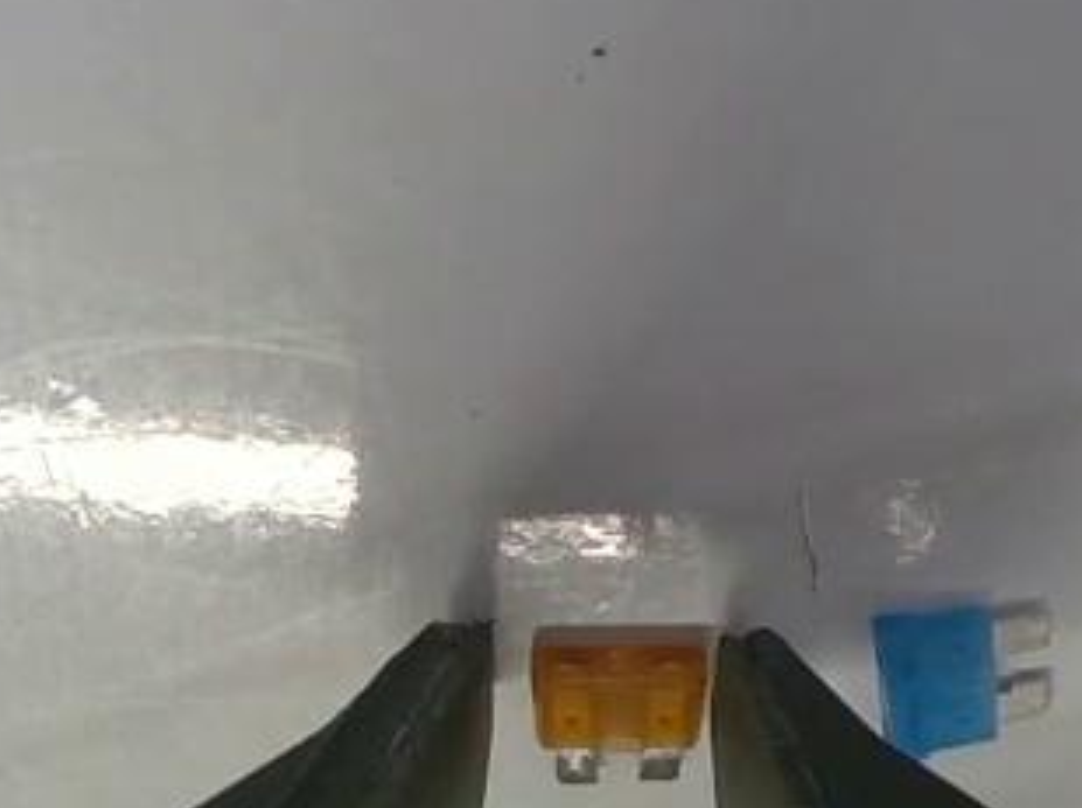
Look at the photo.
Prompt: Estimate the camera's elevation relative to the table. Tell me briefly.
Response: The lens's height over the table is 11.8 cm.

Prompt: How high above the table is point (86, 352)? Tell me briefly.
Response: Relative to the table, the height of point (86, 352) is 0.0 cm.

